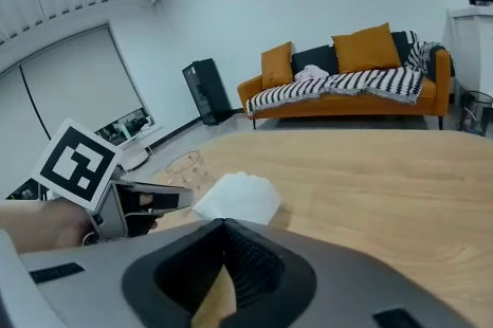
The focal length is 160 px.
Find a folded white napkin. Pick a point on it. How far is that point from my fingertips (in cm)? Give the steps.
Where the fingertips would meet: at (216, 217), depth ~ 10.7 cm
Folded white napkin: at (240, 197), depth ~ 23.2 cm
Ahead = object depth - fingertip depth = 23.2 - 10.7 = 12.5 cm
Right of the fingertips ~ 2.8 cm
Down from the fingertips ~ 2.9 cm
Straight-line distance = sqrt(ahead**2 + right**2 + down**2) = sqrt(12.5**2 + 2.8**2 + 2.9**2) = 13.1 cm
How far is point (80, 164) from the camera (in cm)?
11.1
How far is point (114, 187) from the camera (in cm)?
12.8
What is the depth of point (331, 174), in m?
0.258
